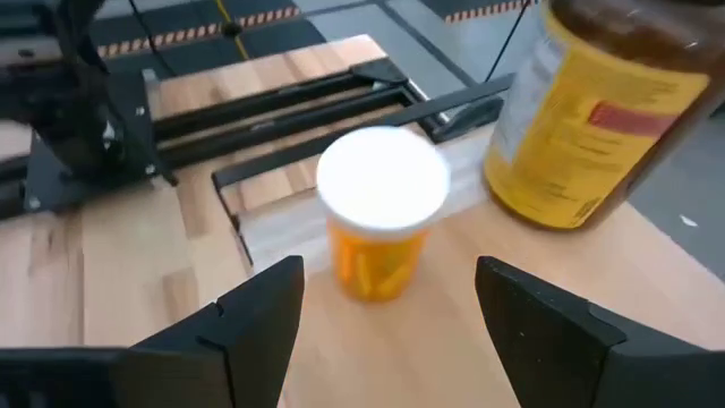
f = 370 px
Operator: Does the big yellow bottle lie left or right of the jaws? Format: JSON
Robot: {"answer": "right"}
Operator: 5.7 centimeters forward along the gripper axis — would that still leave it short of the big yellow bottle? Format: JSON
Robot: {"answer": false}
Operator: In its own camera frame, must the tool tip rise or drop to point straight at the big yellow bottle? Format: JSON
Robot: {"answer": "up"}
